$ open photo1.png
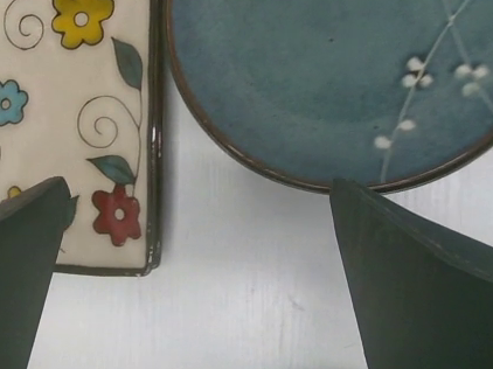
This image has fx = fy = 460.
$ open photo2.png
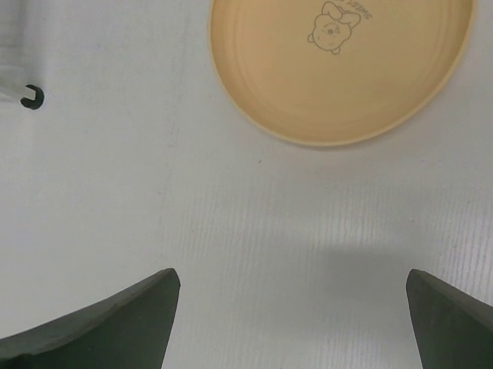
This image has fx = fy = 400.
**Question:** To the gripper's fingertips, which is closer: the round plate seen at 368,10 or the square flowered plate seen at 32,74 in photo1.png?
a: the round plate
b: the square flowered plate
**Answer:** a: the round plate

